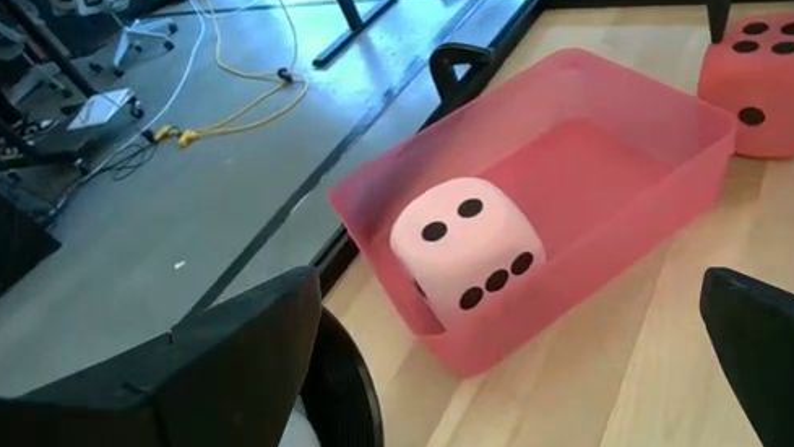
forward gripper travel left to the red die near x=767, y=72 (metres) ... 0.27
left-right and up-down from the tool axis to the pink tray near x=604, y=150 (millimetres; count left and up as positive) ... -119, -63
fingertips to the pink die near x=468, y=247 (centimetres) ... 21
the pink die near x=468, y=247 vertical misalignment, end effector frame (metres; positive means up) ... -0.08
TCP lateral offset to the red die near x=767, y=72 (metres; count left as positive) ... -0.20
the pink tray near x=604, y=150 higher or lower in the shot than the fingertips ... higher
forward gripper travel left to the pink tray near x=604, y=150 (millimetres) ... 354
